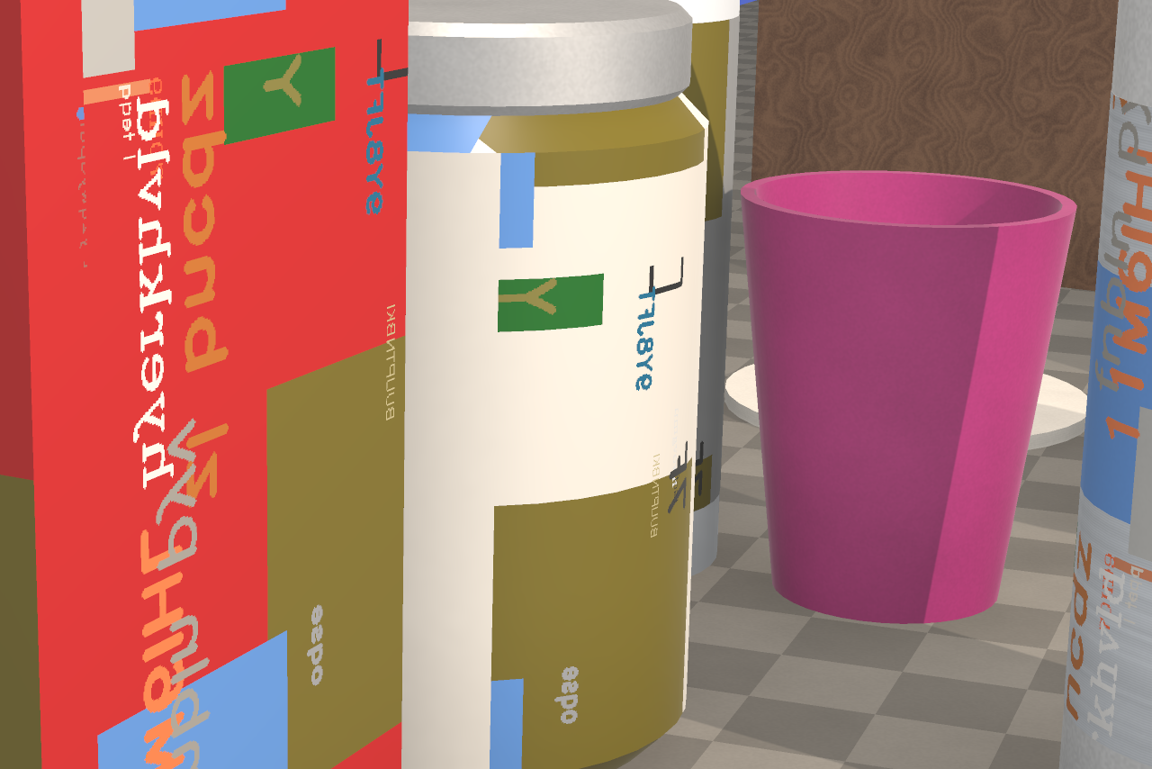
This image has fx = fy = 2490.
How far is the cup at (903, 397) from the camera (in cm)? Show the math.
Actual span ≈ 5.9 cm
Opposite edges: (757, 389), (1036, 405)
Span in pixels = √((1036 - 757)² + (405 - 389)²) = 279 px
Depth = focal length × actual span / span in pixels = 2490 × 5.9 / 279 = 52.7 cm
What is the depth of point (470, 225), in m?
0.401
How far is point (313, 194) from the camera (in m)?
0.344
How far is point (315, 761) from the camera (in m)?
0.365
